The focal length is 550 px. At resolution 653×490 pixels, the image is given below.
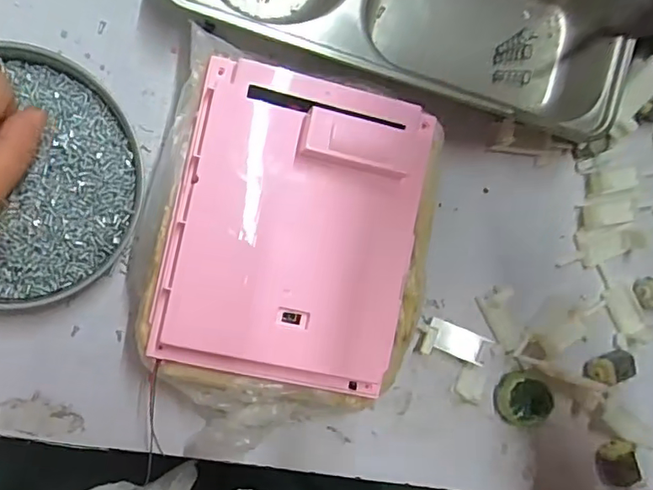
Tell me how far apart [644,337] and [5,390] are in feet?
1.357

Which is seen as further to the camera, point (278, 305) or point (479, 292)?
point (479, 292)

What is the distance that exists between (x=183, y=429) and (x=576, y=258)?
285 millimetres

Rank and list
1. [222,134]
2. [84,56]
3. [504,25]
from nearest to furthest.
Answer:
[222,134] → [84,56] → [504,25]

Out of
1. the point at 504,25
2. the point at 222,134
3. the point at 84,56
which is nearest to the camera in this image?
the point at 222,134

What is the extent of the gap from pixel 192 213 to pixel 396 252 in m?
0.111

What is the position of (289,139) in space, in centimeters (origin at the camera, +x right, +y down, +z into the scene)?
(-2.0, -5.4, 28.7)

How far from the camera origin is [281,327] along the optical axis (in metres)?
0.284

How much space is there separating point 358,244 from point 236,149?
80 mm

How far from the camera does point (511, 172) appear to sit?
385 millimetres

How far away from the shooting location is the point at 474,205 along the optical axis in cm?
38.2

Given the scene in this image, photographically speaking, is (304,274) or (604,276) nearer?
(304,274)

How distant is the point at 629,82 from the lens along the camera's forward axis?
14.67 inches

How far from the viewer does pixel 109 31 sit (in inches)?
12.23

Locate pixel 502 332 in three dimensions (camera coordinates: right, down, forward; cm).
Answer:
(11.4, 5.8, 38.0)

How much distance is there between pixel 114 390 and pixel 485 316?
0.243m

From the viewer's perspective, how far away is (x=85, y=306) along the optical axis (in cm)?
30.5

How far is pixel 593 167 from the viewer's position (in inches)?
15.63

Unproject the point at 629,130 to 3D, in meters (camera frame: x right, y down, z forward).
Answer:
(0.186, -0.071, 0.376)

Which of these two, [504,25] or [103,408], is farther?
[504,25]

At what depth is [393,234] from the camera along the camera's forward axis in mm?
302

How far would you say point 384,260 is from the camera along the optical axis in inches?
11.86

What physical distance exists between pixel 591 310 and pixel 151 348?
0.960ft
